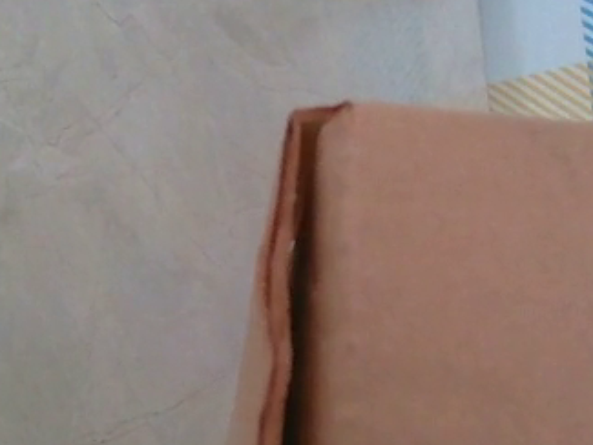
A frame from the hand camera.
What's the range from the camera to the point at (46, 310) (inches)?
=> About 6 inches
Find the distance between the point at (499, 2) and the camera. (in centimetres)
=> About 69 centimetres
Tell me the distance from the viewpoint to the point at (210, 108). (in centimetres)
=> About 23 centimetres
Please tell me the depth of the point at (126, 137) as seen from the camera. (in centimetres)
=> About 19 centimetres
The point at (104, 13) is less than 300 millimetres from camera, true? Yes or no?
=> Yes
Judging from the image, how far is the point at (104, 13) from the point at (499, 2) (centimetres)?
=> About 57 centimetres
